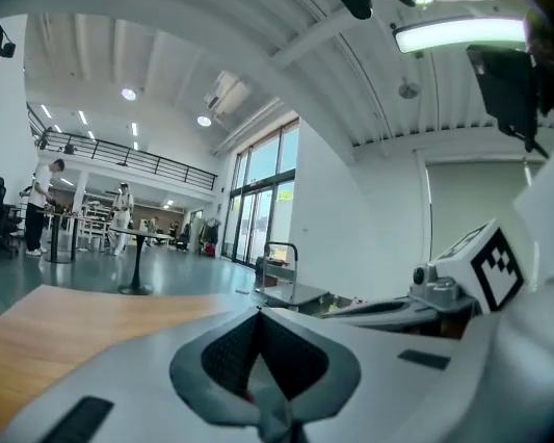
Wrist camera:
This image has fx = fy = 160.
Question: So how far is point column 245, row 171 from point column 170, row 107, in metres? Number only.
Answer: 4.35

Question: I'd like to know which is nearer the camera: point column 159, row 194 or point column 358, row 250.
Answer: point column 358, row 250

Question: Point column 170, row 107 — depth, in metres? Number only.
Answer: 4.83

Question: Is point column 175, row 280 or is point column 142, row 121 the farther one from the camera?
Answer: point column 142, row 121

